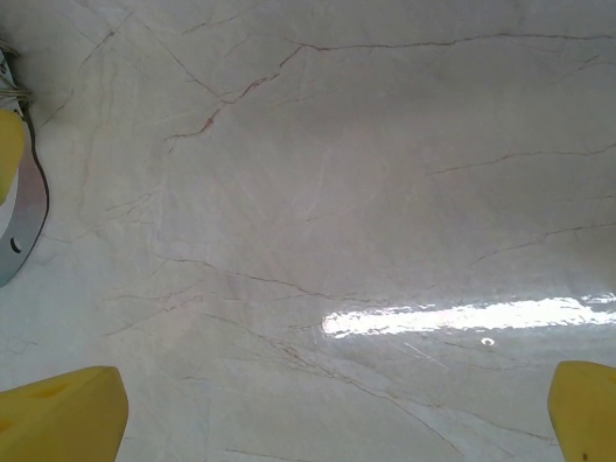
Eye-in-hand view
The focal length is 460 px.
Find which of the point at [82, 135] and the point at [312, 195] lies farther from the camera.
A: the point at [82, 135]
B: the point at [312, 195]
-> A
Tell me the distance between the camera and the point at [501, 2].
A: 47.2 cm
B: 98.7 cm
C: 10.8 cm
D: 22.5 cm
-> C
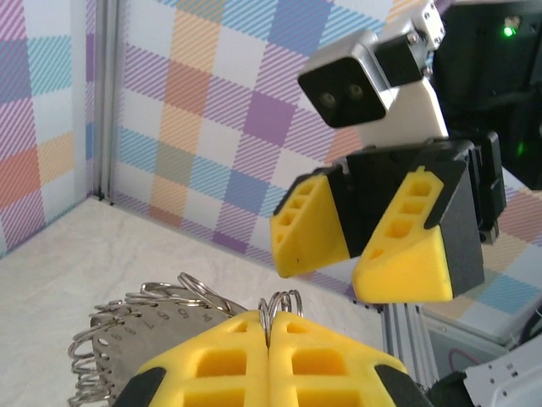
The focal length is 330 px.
Find which of the point at [417, 227] and the point at [422, 142] lies farther from the camera.
A: the point at [422, 142]
B: the point at [417, 227]
-> A
Tell me the distance between the camera and the point at [470, 191].
A: 14.0 cm
B: 25.6 cm
-> A
